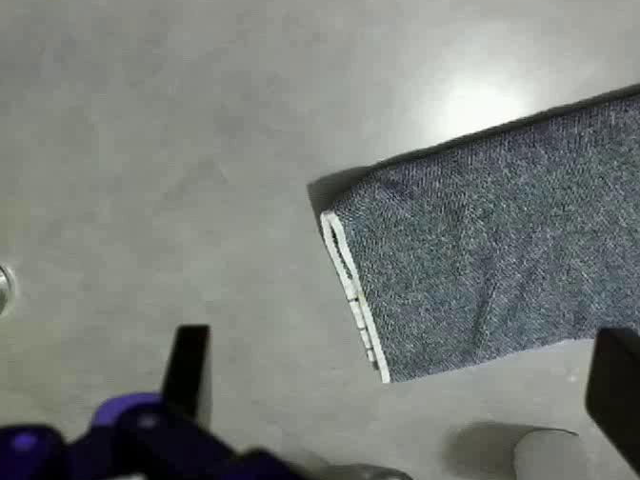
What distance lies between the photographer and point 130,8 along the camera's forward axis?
1.839ft

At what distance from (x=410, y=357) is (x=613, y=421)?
0.565 meters

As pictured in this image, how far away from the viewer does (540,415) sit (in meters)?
0.799

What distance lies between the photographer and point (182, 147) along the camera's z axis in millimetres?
620

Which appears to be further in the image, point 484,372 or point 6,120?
point 484,372

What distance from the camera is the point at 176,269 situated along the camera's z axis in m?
0.683

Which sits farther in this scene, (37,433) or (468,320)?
(468,320)

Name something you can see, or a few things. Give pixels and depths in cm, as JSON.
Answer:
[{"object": "cloth", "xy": [590, 222], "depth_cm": 63.8}, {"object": "table", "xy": [197, 117], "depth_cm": 60.6}]

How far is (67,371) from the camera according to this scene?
29.42 inches

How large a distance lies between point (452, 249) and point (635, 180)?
0.162 meters

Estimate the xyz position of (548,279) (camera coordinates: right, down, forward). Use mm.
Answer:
(213, 38, 670)

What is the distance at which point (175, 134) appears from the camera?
613 mm

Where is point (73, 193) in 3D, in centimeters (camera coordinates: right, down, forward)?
(-23.0, -4.3, 64.0)

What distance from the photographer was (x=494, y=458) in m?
0.832

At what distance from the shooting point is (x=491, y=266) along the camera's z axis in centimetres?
66.7

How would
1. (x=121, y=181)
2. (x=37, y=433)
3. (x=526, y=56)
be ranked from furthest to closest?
1. (x=121, y=181)
2. (x=526, y=56)
3. (x=37, y=433)

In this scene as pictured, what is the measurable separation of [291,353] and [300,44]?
1.070 ft

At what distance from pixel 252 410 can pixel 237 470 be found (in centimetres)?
71.2
